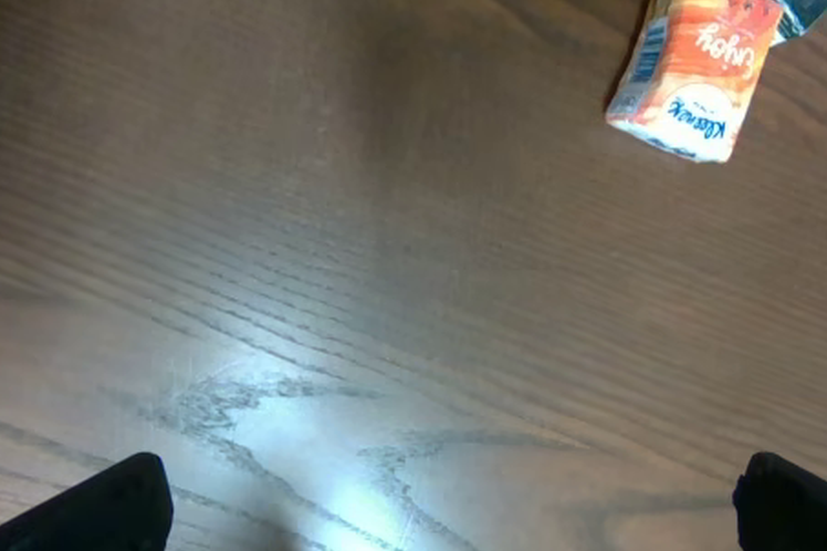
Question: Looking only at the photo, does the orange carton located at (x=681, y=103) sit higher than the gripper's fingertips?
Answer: yes

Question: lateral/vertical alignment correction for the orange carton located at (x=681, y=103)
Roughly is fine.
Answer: 100 mm to the right and 29 mm up

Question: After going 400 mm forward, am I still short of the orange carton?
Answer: no

